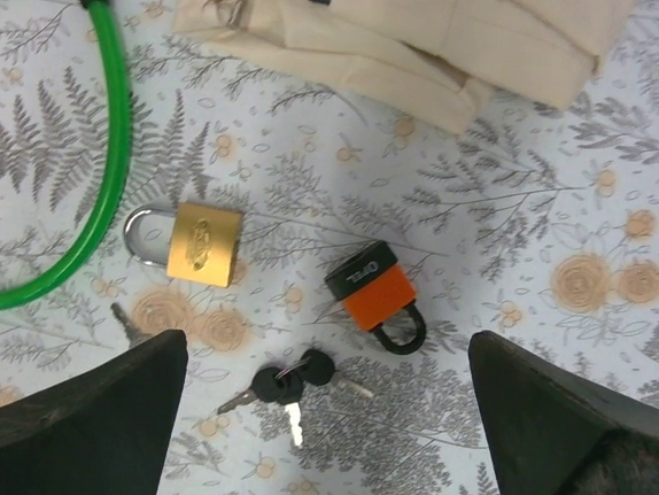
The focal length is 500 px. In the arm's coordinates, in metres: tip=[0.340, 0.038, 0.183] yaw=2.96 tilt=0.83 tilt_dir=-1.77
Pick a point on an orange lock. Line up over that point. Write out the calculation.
Orange lock: at (367, 284)
Where the gripper would land: (328, 293)
Error right in the image ~ 0.024 m
Error up in the image ~ 0.006 m
Image right, in the arm's axes = (cos(yaw), sin(yaw)) = (cos(2.96), sin(2.96)) = (-0.984, 0.181)
Image up, in the arm's axes = (-sin(yaw), cos(yaw)) = (-0.181, -0.984)
Move = error right * image right + error up * image up = 0.024 * (-0.984, 0.181) + 0.006 * (-0.181, -0.984) = (-0.025, -0.002) m
New position = tip + move = (0.340, 0.038) + (-0.025, -0.002) = (0.315, 0.036) m
Length of the move = sqrt((-0.025)**2 + (-0.002)**2) = 0.025 m
Lined up before the move (within 0.02 m)? 0.025 >= 0.02, so no
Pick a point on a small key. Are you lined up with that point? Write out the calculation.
Small key: at (317, 371)
Where the gripper would land: (328, 293)
Error right in the image ~ -0.008 m
Error up in the image ~ -0.051 m
Image right, in the arm's axes = (cos(yaw), sin(yaw)) = (cos(2.96), sin(2.96)) = (-0.984, 0.181)
Image up, in the arm's axes = (-sin(yaw), cos(yaw)) = (-0.181, -0.984)
Move = error right * image right + error up * image up = -0.008 * (-0.984, 0.181) + (-0.051) * (-0.181, -0.984) = (0.017, 0.049) m
New position = tip + move = (0.340, 0.038) + (0.017, 0.049) = (0.357, 0.087) m
Length of the move = sqrt(0.017**2 + 0.049**2) = 0.052 m
Lined up (within 0.02 m)? 0.052 >= 0.02, so no
